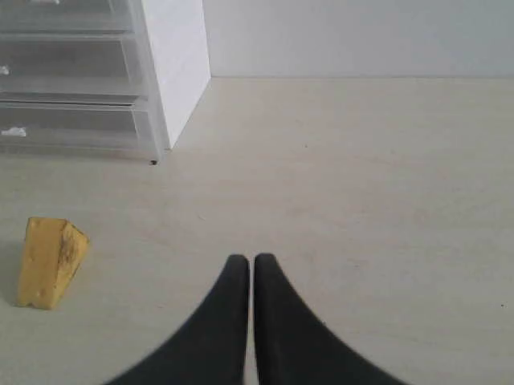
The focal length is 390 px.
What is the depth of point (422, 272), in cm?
32.5
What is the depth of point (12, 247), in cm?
36.6
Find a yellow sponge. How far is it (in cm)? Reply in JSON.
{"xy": [50, 261], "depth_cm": 31.9}
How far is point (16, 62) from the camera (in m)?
0.44
